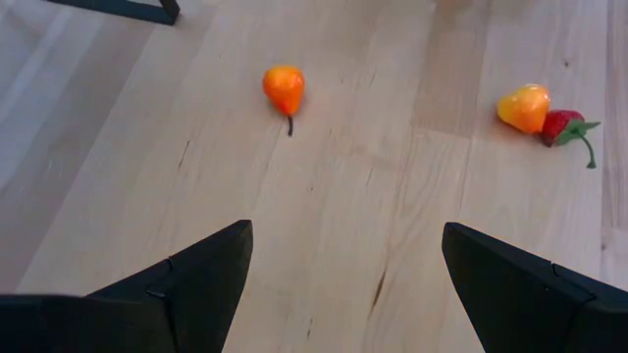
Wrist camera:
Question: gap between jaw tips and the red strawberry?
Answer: Looks like 0.205 metres.

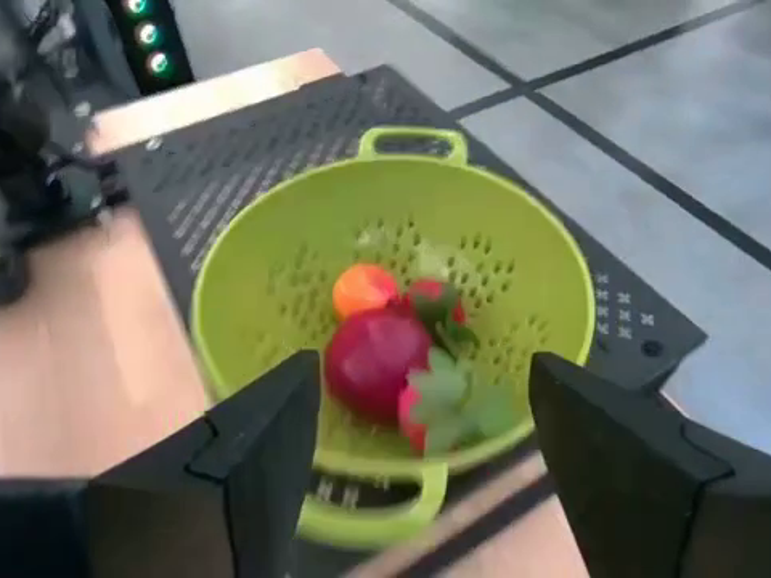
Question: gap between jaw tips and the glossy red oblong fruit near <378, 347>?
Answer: Looks like 0.099 metres.

